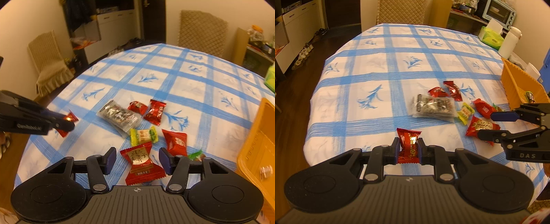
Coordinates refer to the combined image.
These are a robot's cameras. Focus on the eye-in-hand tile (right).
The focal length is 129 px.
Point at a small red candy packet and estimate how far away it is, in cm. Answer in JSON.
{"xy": [409, 145], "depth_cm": 15.0}
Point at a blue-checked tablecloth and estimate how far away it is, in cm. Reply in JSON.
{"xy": [395, 81], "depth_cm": 27.9}
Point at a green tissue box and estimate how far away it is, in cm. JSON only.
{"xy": [492, 38], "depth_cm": 50.2}
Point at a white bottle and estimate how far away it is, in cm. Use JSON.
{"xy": [508, 43], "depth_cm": 42.8}
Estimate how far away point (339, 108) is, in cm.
22.4
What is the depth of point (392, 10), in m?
0.863
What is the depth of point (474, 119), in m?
0.229
